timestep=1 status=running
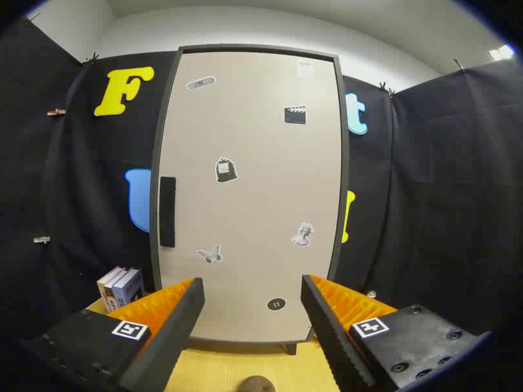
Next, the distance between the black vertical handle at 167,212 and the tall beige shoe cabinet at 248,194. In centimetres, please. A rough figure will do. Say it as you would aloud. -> Sixteen centimetres
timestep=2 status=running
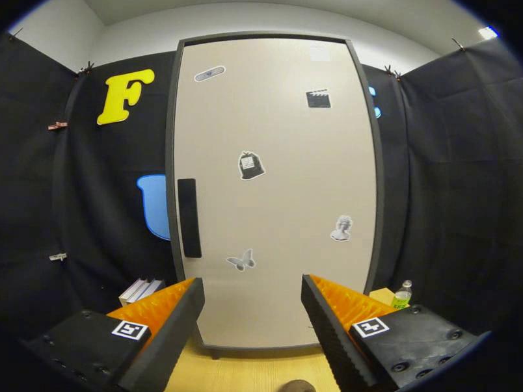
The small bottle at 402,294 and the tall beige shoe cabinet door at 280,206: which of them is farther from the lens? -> The small bottle
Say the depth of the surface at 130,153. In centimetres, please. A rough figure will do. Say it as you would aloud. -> Seventy-six centimetres
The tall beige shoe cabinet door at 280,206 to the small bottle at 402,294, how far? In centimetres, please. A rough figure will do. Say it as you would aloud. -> Sixty-one centimetres
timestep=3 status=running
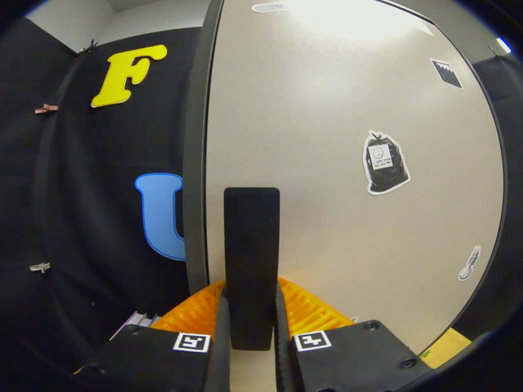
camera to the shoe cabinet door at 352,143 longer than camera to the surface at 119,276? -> Nope
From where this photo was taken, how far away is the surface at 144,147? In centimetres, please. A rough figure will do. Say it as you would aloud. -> Fifty-eight centimetres
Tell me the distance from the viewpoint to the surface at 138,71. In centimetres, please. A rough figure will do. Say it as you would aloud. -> Fifty-seven centimetres
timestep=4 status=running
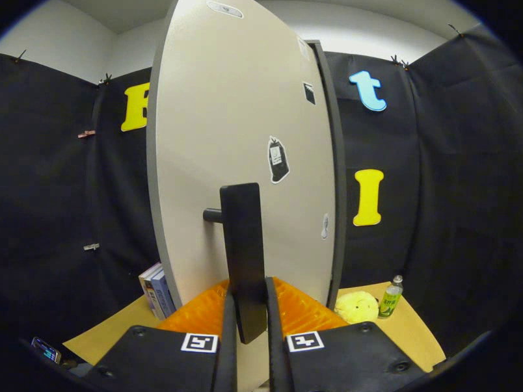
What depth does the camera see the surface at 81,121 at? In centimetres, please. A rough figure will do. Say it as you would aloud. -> Eighty centimetres
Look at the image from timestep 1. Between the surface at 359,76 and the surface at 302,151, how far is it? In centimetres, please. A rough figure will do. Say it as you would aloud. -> One hundred nine centimetres
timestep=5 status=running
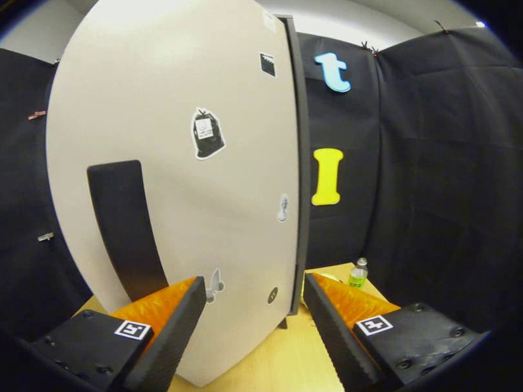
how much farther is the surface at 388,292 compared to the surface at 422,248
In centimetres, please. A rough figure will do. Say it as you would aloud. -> Eighteen centimetres
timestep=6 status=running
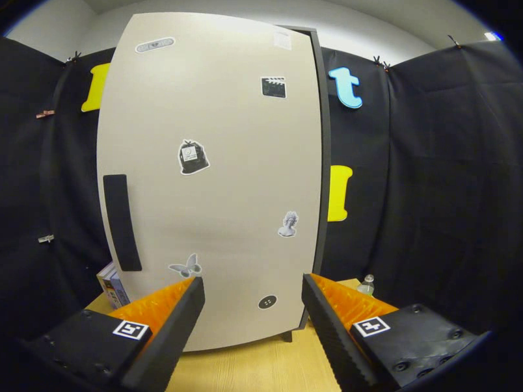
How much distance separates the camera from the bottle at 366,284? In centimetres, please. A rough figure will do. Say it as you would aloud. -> Sixty-two centimetres
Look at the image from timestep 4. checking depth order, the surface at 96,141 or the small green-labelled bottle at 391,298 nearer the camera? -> The small green-labelled bottle at 391,298
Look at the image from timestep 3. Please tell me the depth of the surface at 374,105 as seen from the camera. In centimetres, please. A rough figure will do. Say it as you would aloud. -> Sixteen centimetres
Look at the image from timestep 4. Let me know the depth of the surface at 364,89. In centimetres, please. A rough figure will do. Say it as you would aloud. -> Eighty-five centimetres
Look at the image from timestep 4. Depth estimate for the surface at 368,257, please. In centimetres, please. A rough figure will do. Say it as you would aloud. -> Ninety-six centimetres
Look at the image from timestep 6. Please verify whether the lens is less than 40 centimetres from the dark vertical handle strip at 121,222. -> Yep
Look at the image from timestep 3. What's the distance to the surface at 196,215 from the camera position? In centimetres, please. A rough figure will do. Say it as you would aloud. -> Fifteen centimetres
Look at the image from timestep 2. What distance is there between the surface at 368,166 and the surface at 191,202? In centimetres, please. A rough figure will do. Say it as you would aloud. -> Thirty-three centimetres
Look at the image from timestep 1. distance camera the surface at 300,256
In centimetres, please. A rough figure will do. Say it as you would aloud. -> Forty-two centimetres
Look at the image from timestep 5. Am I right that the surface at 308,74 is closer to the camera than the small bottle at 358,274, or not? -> Nope
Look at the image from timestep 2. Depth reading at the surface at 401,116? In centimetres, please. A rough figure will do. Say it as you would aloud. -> Ninety-six centimetres
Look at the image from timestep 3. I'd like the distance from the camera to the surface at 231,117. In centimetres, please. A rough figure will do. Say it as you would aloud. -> Fifteen centimetres
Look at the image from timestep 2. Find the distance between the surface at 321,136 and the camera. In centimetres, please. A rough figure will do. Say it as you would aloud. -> Thirty-six centimetres
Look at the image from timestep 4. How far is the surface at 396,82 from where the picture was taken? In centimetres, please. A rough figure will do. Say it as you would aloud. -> Eighty-five centimetres
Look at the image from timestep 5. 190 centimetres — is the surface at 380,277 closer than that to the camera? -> Yep
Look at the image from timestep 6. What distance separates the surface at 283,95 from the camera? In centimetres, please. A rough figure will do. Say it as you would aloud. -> Thirty-four centimetres
